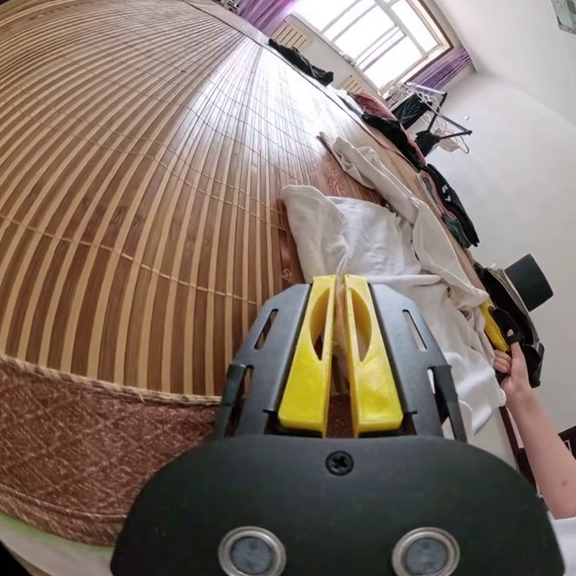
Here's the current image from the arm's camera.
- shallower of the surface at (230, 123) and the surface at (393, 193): the surface at (230, 123)
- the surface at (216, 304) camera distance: 0.18 m
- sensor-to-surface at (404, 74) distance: 3.14 m
